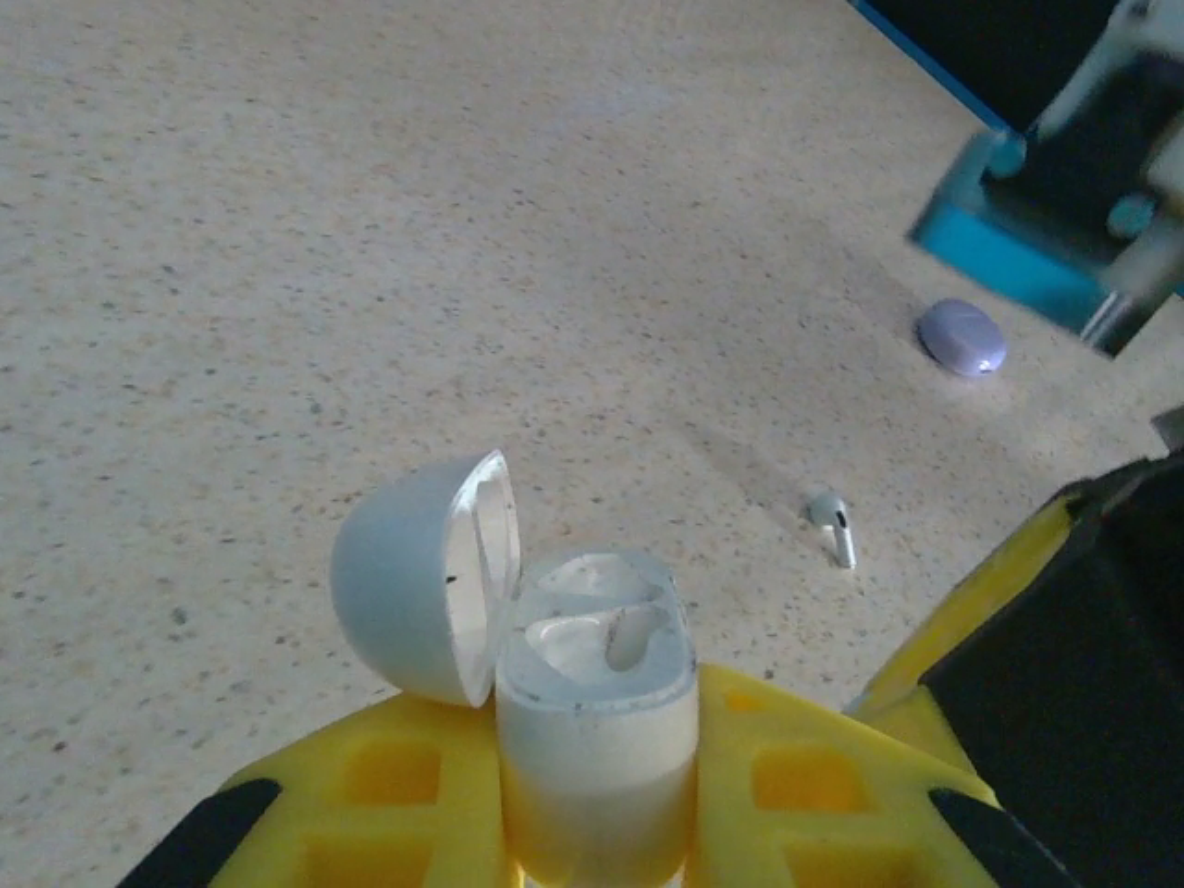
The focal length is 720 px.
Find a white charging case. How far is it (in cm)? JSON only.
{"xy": [596, 715], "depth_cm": 6.1}
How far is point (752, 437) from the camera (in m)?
0.328
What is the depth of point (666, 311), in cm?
35.8
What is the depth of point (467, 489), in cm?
7.4
